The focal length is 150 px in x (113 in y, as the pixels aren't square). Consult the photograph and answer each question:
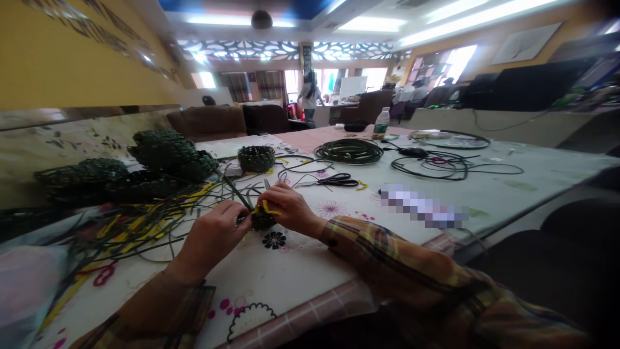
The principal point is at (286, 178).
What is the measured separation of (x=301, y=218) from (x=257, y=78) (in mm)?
5910

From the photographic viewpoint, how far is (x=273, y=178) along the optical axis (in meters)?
0.572

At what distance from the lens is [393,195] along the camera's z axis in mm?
400

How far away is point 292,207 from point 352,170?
0.432 m

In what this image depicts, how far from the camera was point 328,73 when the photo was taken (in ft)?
18.292

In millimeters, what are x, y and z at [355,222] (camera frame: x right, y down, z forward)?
(129, 110, 283)

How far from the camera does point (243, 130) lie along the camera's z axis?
1693 mm

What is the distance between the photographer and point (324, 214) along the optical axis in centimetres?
38.1

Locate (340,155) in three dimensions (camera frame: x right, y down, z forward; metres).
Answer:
(0.231, -0.128, 0.651)

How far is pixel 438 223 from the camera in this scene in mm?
350

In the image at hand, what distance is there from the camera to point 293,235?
1.093 feet

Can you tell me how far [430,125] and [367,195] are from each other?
225.2 centimetres

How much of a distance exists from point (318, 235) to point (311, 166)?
42.2 cm

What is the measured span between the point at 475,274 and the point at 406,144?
2.673 feet

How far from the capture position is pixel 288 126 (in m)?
1.857

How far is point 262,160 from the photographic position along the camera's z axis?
1.854 ft

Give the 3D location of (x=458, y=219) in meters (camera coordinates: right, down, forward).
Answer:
(0.386, 0.125, 0.337)
